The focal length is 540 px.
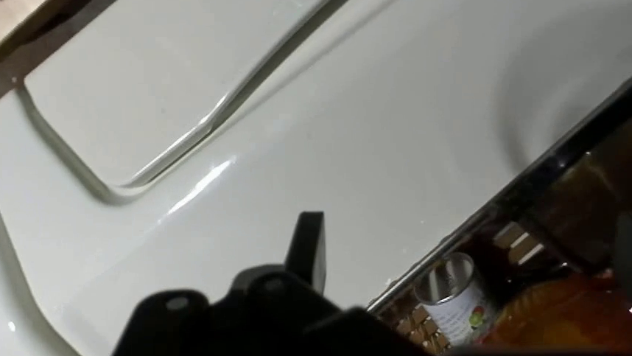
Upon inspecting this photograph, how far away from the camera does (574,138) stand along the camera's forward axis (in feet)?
0.710

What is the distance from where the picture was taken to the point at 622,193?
0.732 ft

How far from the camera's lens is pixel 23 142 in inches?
16.69

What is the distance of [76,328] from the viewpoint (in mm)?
399

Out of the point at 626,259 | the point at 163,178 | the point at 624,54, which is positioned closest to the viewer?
the point at 626,259

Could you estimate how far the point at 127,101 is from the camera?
392 millimetres

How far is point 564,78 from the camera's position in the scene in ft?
1.054

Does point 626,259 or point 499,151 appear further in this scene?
point 499,151

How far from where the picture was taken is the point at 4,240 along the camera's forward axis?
412 mm

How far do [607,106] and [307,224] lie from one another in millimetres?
151

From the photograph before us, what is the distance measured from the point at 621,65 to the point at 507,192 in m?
0.146

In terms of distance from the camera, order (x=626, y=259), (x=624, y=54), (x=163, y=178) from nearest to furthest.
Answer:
(x=626, y=259) → (x=624, y=54) → (x=163, y=178)

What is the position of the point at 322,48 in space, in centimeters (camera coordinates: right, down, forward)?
(0.4, -8.4, 34.9)

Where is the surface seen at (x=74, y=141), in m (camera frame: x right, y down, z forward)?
(-0.170, -0.026, 0.405)

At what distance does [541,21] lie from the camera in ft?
1.044

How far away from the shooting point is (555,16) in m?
0.316

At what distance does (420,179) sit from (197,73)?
6.57 inches

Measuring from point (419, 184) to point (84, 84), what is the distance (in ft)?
0.829

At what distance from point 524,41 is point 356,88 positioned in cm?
10.9

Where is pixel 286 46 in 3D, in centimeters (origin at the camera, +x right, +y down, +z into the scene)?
(-1.9, -8.8, 36.2)

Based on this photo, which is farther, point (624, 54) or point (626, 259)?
point (624, 54)

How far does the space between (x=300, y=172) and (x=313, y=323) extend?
263 mm

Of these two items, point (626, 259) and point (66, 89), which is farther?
point (66, 89)
